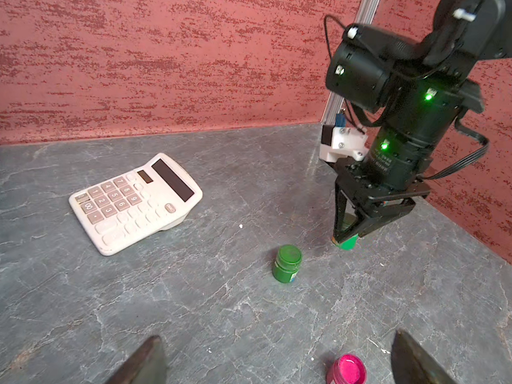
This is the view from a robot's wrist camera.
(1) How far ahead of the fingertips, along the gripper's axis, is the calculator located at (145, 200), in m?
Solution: 0.290 m
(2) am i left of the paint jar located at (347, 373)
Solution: Yep
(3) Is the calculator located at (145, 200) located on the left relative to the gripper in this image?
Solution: Yep
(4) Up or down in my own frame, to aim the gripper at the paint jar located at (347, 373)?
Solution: Down
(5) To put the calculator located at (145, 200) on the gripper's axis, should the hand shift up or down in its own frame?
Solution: Down
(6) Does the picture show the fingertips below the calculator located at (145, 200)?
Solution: Yep
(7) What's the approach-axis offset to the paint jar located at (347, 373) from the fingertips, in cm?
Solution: 11.7 cm
